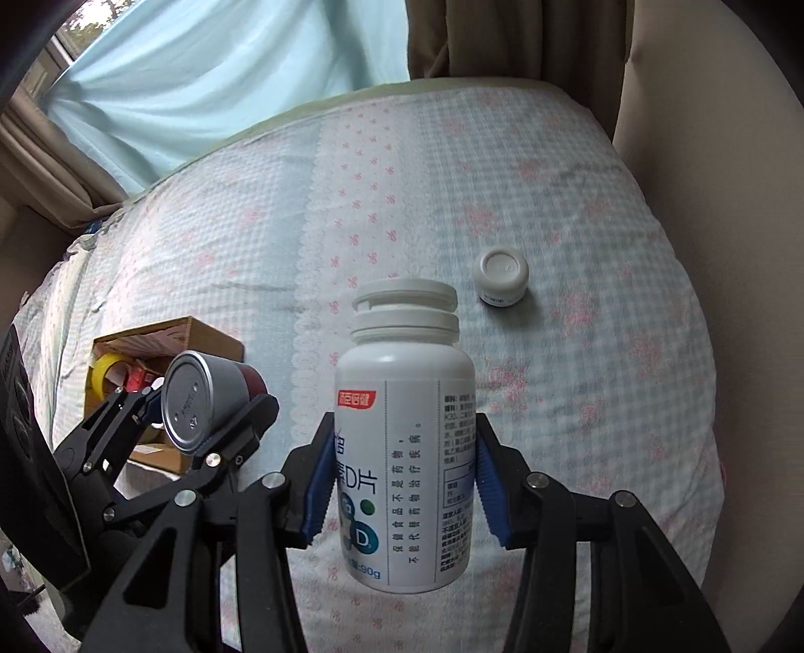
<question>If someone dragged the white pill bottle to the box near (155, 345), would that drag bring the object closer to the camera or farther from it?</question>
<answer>Farther.</answer>
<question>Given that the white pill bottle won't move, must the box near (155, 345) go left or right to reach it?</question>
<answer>Right.</answer>
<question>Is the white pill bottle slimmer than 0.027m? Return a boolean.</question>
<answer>False</answer>
